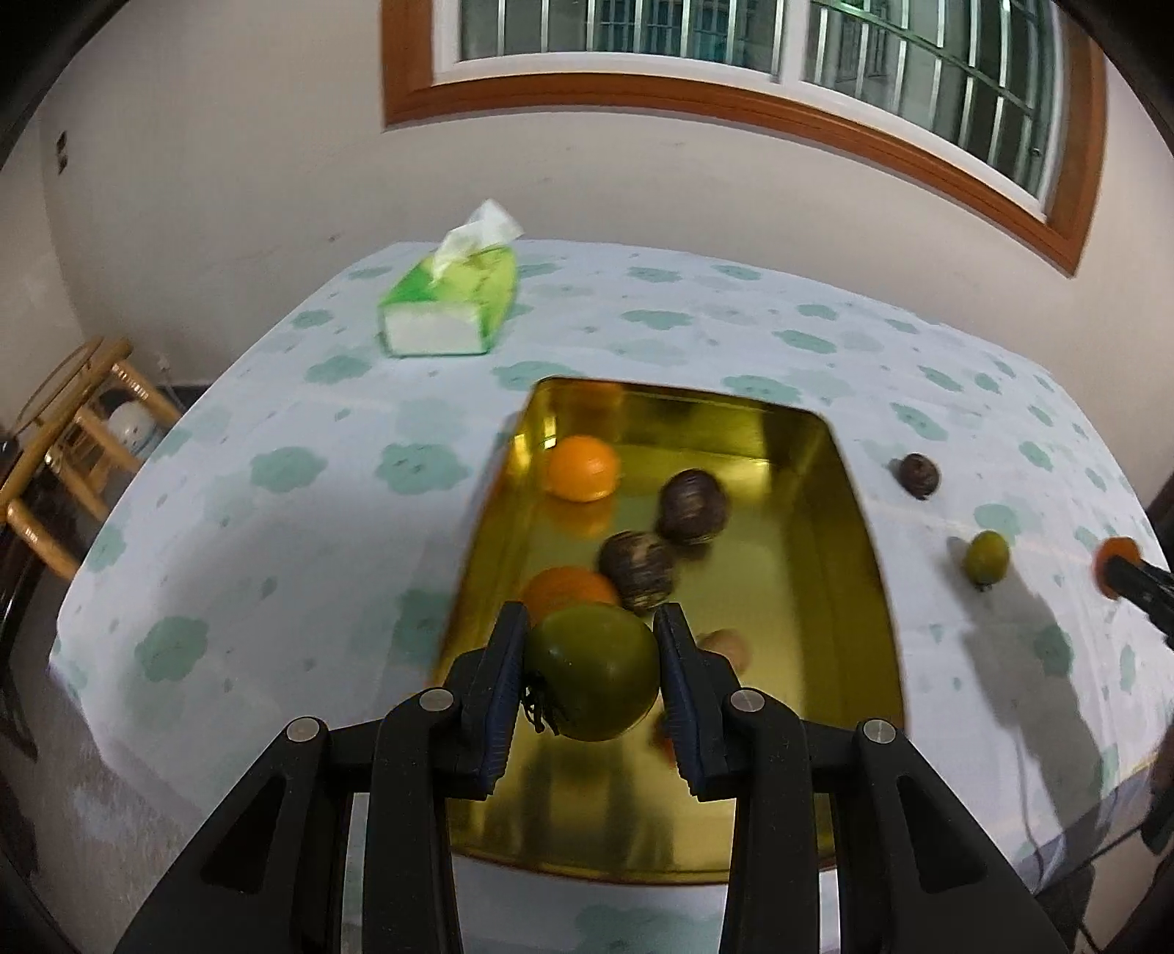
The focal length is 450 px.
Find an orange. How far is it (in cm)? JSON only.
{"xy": [582, 467], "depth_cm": 23.6}
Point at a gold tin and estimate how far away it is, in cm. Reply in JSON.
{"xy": [851, 529], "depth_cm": 20.0}
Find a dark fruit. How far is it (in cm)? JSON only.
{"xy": [919, 475], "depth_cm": 26.3}
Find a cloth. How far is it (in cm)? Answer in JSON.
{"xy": [279, 529], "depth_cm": 23.2}
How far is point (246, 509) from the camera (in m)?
0.240
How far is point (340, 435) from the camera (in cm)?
29.0
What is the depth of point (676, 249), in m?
0.736
